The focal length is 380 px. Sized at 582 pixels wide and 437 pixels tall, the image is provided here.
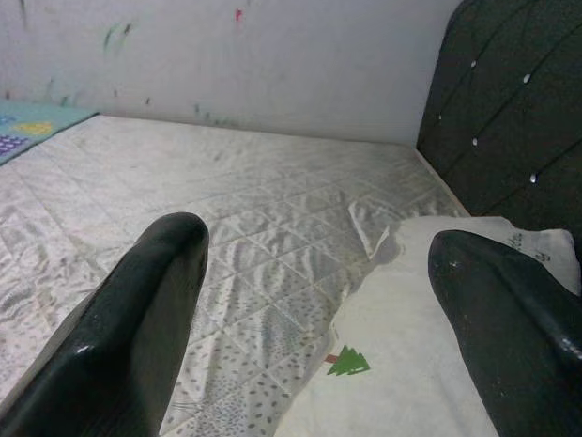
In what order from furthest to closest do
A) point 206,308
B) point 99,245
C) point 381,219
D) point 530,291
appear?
point 381,219 > point 99,245 > point 206,308 > point 530,291

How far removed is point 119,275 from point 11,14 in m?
1.736

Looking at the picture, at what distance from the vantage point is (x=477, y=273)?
81 mm

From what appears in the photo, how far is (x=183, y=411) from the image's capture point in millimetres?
481

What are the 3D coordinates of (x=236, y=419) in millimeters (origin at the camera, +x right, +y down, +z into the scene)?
(-68, 251, 480)

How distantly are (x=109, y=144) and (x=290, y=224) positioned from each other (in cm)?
70.3

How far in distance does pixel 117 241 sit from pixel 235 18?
930 mm

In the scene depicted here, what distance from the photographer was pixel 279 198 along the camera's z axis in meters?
1.007

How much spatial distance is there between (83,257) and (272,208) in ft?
1.420

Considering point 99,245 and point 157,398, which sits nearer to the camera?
point 157,398

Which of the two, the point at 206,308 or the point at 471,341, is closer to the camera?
the point at 471,341

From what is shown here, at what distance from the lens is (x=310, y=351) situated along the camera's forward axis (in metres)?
0.585

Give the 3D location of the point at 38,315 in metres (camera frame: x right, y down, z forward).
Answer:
(-0.391, 0.149, 0.595)

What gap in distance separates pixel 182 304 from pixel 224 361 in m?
0.510

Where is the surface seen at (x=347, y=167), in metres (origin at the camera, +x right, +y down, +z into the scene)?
(0.186, -0.165, 1.242)

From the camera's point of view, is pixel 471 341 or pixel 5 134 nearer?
pixel 471 341

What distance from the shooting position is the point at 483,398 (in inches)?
3.16

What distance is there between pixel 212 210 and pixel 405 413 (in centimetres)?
67.3

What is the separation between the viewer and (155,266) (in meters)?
0.073

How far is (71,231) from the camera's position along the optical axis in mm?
792

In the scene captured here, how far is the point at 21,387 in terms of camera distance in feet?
0.180

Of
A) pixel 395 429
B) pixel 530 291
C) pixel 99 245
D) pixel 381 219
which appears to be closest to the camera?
pixel 530 291

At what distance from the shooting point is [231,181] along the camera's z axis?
3.503 ft
